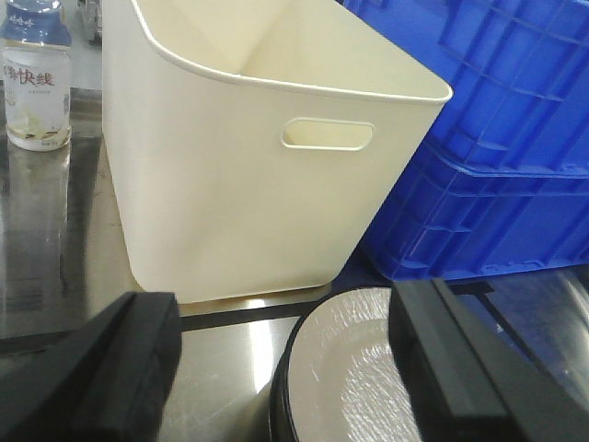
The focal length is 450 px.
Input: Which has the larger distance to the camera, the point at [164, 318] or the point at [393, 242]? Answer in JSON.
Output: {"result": "point at [393, 242]"}
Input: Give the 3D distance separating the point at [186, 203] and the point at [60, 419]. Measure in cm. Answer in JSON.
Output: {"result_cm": 25.7}
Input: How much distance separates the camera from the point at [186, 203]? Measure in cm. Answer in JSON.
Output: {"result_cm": 32.1}
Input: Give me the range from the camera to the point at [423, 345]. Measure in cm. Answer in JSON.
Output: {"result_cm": 8.5}
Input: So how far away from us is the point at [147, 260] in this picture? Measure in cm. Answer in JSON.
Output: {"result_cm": 36.7}
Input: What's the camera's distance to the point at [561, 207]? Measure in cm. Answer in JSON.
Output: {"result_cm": 55.0}
